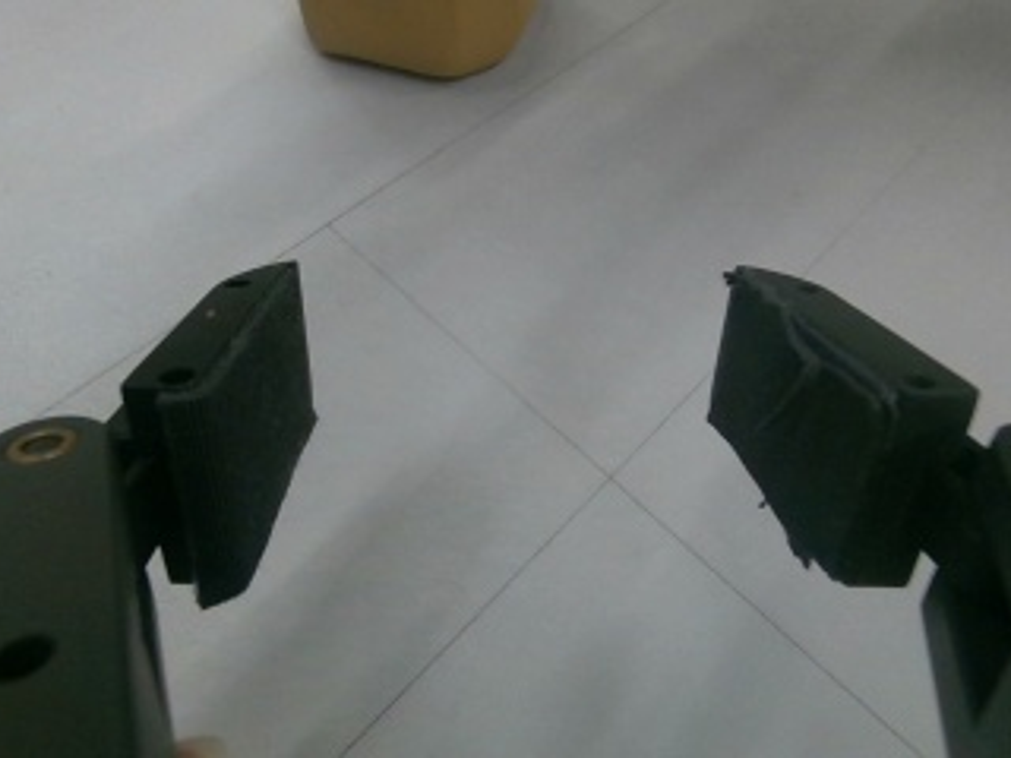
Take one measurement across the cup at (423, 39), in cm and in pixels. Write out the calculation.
Actual span ~ 6.0 cm
Opposite edges: (311, 39), (519, 39)
Span in the image = 519 - 311 = 208 px
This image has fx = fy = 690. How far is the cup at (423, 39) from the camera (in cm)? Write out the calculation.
Distance from the camera = focal length * actual span / span in the image = 690 * 6.0 / 208 = 19.9 cm
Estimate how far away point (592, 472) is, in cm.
14.4
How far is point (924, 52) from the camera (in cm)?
21.6
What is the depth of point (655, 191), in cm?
18.4
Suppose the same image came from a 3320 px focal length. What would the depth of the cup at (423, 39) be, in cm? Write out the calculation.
Distance from the camera = focal length * actual span / span in the image = 3320 * 6.0 / 208 = 95.8 cm
